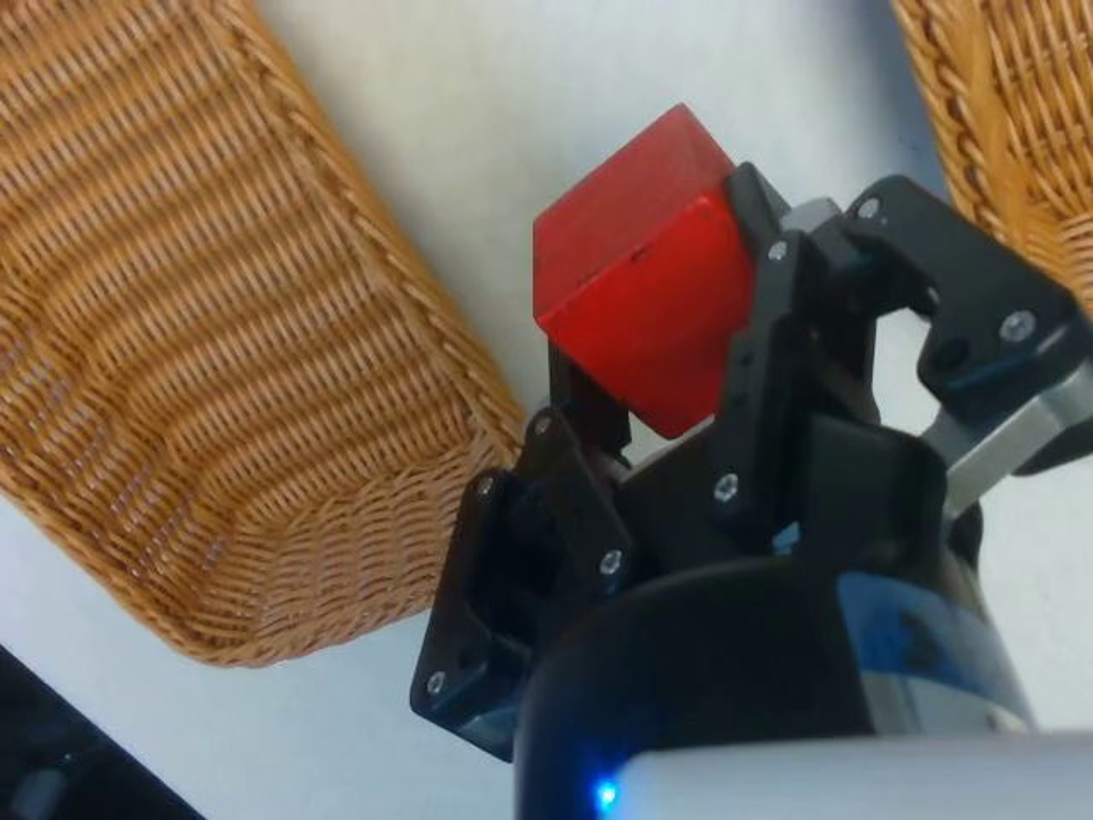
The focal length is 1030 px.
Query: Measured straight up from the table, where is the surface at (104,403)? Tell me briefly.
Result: It's 0.6 inches up.
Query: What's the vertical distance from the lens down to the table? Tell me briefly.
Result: The camera is at 14.2 inches.
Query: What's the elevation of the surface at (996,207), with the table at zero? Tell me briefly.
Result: Its height is 2.5 inches.
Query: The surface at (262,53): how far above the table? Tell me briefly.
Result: Its height is 2.5 inches.
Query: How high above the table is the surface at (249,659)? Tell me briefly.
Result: Its height is 2.6 inches.
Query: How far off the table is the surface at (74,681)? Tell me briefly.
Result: Its height is 0.0 inches.
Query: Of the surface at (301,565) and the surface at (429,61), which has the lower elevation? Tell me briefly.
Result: It's the surface at (429,61).
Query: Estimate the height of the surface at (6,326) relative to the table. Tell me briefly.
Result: Its height is 0.9 inches.
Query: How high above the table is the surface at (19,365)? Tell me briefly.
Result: It's 1.1 inches up.
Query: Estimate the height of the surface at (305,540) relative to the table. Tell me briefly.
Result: It's 0.7 inches up.
